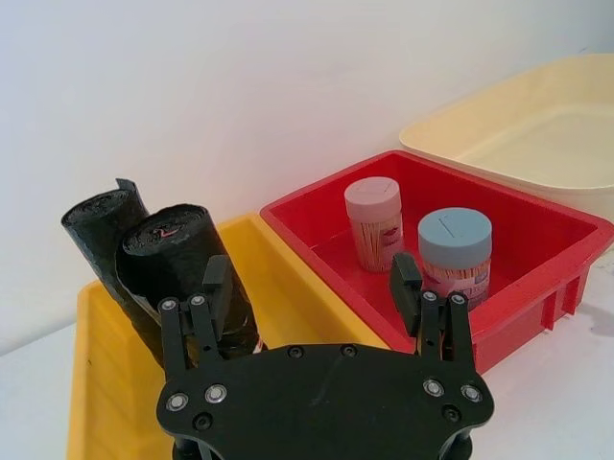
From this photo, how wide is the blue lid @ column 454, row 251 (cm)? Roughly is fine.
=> 5
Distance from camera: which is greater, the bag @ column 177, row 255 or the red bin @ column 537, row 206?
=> red bin
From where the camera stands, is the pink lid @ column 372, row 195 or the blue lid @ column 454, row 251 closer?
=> blue lid
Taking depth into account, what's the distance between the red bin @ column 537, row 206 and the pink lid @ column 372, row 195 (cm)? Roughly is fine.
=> 14
